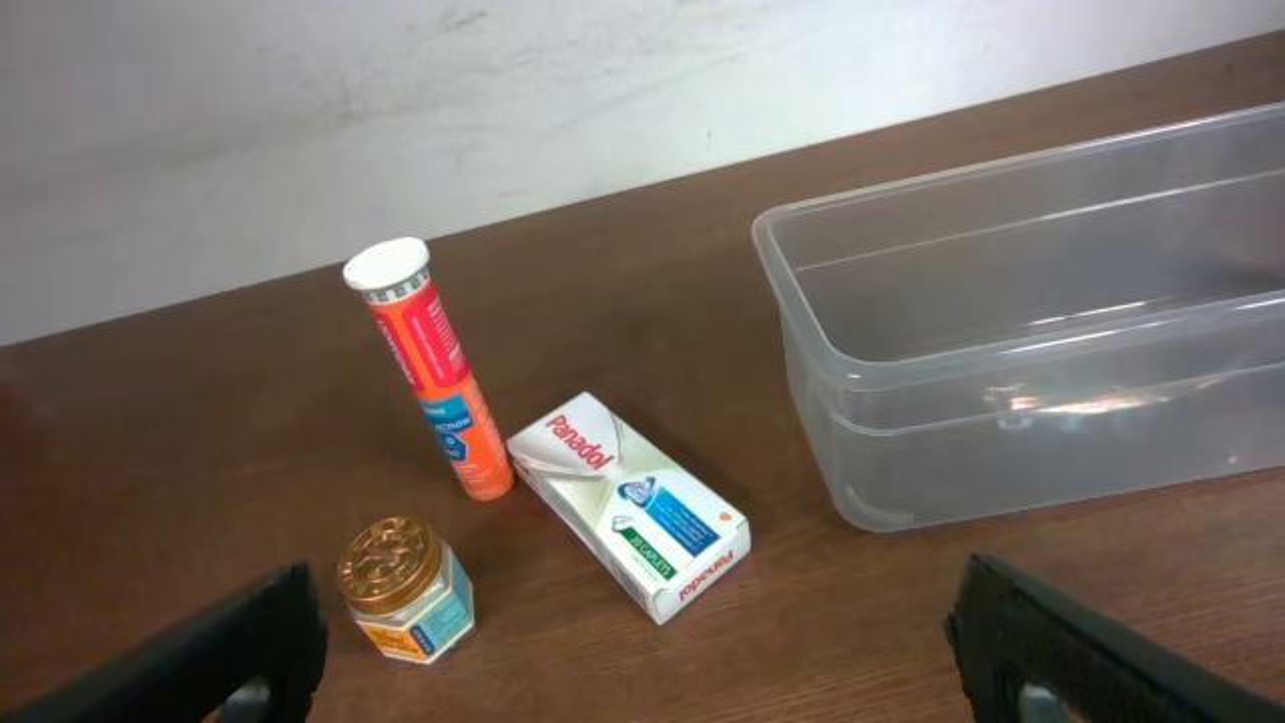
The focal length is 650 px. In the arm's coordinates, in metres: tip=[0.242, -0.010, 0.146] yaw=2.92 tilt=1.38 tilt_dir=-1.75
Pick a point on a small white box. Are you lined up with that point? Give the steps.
Small white box: pixel (627, 505)
Spot straight below the gripper: below the picture
Error right in the picture: about -0.031 m
Error up in the picture: about 0.130 m
Picture right, in the arm's axes = (cos(yaw), sin(yaw)) = (cos(2.92), sin(2.92)) = (-0.976, 0.220)
Picture up, in the arm's axes = (-sin(yaw), cos(yaw)) = (-0.220, -0.976)
Move = error right * picture right + error up * picture up = -0.031 * (-0.976, 0.220) + 0.130 * (-0.220, -0.976) = (0.002, -0.134) m
New position = tip + move = (0.242, -0.010) + (0.002, -0.134) = (0.244, -0.144) m
Distance to move = sqrt(0.002^2 + (-0.134)^2) = 0.134 m
Lined up (within 0.02 m)? 0.134 >= 0.02, so no
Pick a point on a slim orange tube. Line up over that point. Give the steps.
Slim orange tube: pixel (436, 388)
Spot straight below the gripper: below the picture
Error right in the picture: about -0.108 m
Error up in the picture: about 0.166 m
Picture right, in the arm's axes = (cos(yaw), sin(yaw)) = (cos(2.92), sin(2.92)) = (-0.976, 0.220)
Picture up, in the arm's axes = (-sin(yaw), cos(yaw)) = (-0.220, -0.976)
Move = error right * picture right + error up * picture up = -0.108 * (-0.976, 0.220) + 0.166 * (-0.220, -0.976) = (0.069, -0.186) m
New position = tip + move = (0.242, -0.010) + (0.069, -0.186) = (0.311, -0.196) m
Distance to move = sqrt(0.069^2 + (-0.186)^2) = 0.198 m
Lined up before moving (within 0.02 m)? 0.198 >= 0.02, so no
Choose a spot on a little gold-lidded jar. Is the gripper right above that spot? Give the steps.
Little gold-lidded jar: pixel (404, 589)
Spot straight below the gripper: below the picture
Error right in the picture: about -0.111 m
Error up in the picture: about 0.086 m
Picture right, in the arm's axes = (cos(yaw), sin(yaw)) = (cos(2.92), sin(2.92)) = (-0.976, 0.220)
Picture up, in the arm's axes = (-sin(yaw), cos(yaw)) = (-0.220, -0.976)
Move = error right * picture right + error up * picture up = -0.111 * (-0.976, 0.220) + 0.086 * (-0.220, -0.976) = (0.089, -0.108) m
New position = tip + move = (0.242, -0.010) + (0.089, -0.108) = (0.331, -0.118) m
Distance to move = sqrt(0.089^2 + (-0.108)^2) = 0.140 m
Lined up (within 0.02 m)? 0.140 >= 0.02, so no
